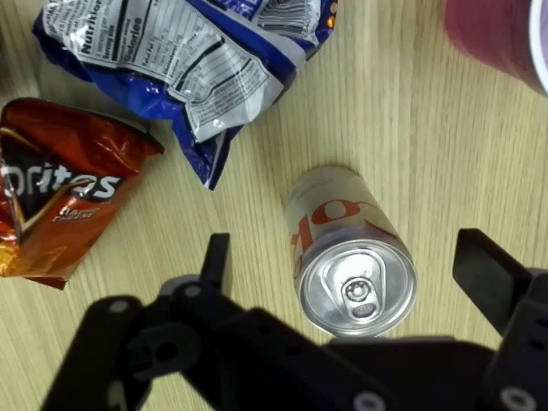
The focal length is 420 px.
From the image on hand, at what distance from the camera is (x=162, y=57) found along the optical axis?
0.685 ft

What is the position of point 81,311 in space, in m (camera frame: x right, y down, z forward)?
(-0.149, 0.082, 0.320)

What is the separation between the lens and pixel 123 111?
0.855ft

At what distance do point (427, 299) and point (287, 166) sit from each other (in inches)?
5.97

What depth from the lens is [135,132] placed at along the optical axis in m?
0.239

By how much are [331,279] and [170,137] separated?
0.471ft

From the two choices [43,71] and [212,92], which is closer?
[212,92]

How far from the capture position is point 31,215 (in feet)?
0.694

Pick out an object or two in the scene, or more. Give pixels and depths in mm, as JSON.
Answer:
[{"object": "can", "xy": [335, 212], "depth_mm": 206}]

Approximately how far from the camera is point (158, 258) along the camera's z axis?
0.303 m

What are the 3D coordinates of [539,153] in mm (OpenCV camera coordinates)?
(173, -34, 275)

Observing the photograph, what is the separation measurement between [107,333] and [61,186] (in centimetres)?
15.7

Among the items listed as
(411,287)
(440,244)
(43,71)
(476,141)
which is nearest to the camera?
(411,287)

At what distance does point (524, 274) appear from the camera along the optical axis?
12.2cm

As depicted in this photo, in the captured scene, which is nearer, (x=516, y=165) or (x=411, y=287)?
(x=411, y=287)

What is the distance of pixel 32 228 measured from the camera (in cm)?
21.6

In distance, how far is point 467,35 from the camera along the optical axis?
214 millimetres
